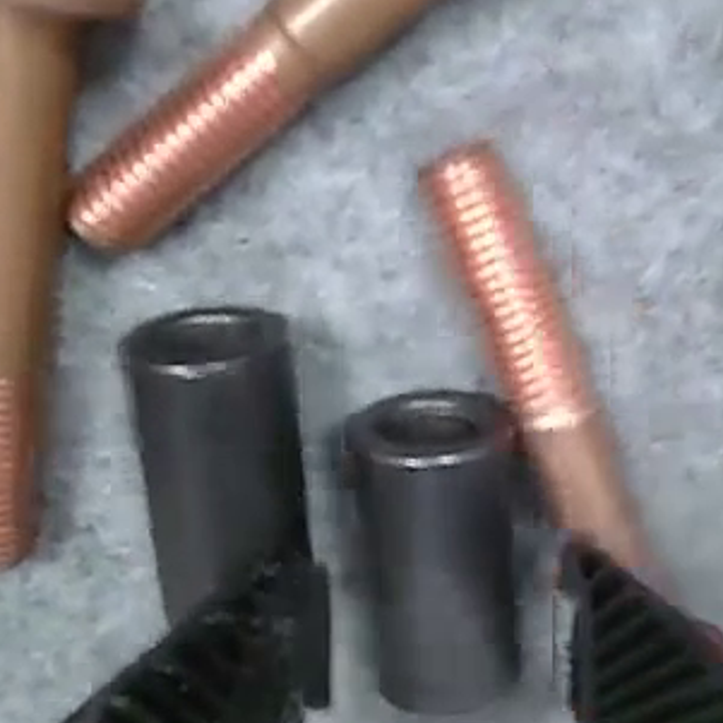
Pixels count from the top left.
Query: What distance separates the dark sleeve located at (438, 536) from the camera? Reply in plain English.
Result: 11.3 cm, roughly.
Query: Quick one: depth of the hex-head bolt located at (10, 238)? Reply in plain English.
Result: 10.6 cm.
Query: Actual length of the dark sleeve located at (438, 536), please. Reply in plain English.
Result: Roughly 3.7 cm at its longest.
